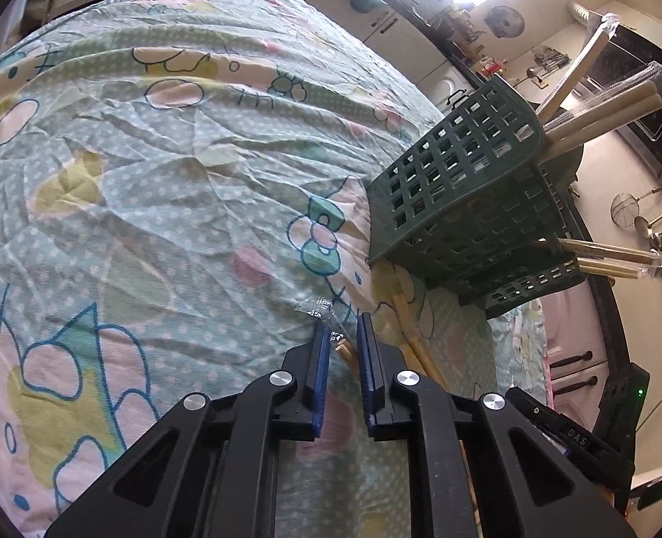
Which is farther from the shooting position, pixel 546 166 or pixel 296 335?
pixel 546 166

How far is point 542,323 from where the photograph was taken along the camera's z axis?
0.388m

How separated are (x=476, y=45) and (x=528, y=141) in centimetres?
216.1

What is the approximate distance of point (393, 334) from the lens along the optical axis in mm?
143

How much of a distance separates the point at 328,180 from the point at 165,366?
0.134 meters

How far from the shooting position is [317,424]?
0.067 metres

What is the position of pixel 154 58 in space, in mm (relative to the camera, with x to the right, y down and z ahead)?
(-109, -126, 106)

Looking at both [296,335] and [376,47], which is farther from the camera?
[376,47]

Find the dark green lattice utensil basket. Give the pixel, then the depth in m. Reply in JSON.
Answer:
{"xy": [457, 189], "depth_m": 0.121}

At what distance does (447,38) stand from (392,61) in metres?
0.613

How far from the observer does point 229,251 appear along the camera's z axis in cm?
10.6

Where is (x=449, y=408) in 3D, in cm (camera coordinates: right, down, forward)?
(3.2, 3.8, 6.4)

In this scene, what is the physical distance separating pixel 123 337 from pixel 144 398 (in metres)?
0.020

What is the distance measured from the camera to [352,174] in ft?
0.599

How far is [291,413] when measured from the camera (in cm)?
6.9

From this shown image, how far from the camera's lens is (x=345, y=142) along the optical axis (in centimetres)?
19.6

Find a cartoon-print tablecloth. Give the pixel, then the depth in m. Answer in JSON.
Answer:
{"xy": [137, 176], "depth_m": 0.089}

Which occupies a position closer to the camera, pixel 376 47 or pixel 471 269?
pixel 471 269

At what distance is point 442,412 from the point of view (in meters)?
0.062
